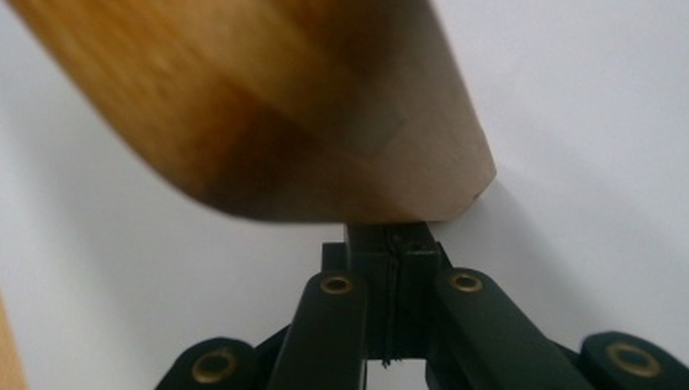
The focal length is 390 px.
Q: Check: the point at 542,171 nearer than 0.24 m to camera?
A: yes
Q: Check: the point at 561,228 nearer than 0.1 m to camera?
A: no
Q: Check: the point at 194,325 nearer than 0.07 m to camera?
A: no
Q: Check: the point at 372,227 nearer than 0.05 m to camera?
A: no
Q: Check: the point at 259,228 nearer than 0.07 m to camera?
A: no
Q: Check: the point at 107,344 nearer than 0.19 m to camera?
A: yes
